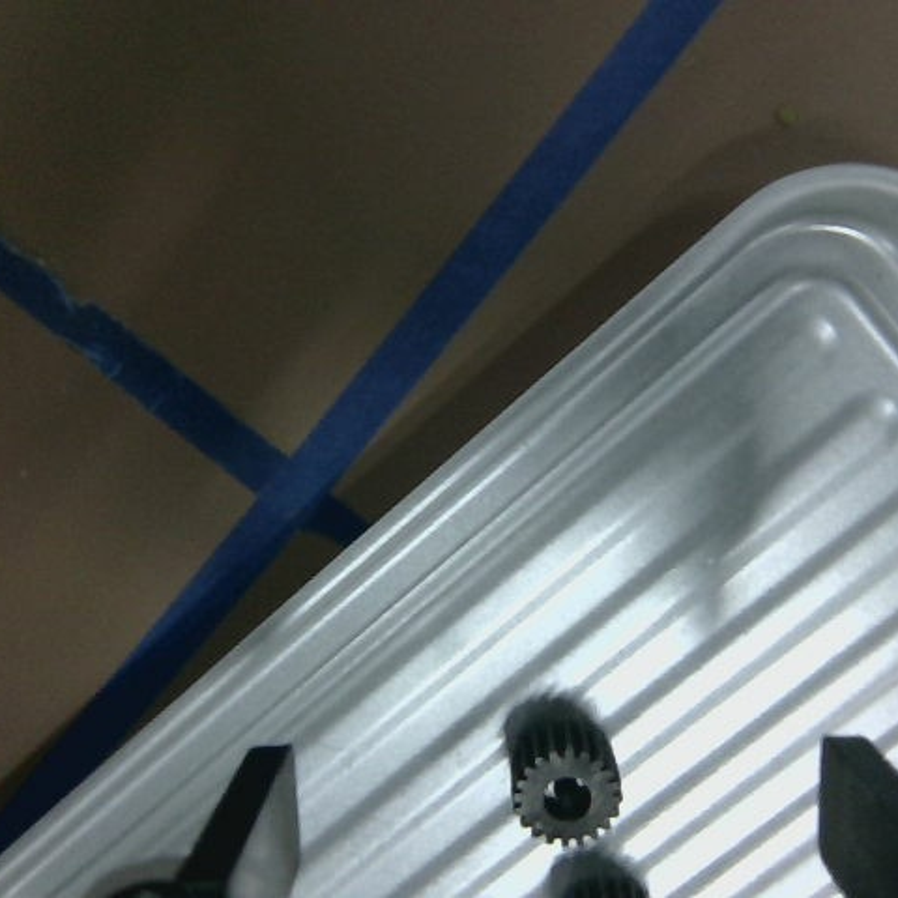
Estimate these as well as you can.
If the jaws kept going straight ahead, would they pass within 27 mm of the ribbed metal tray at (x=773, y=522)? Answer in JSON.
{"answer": false}
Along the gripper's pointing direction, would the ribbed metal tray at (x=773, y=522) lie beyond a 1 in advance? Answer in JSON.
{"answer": false}
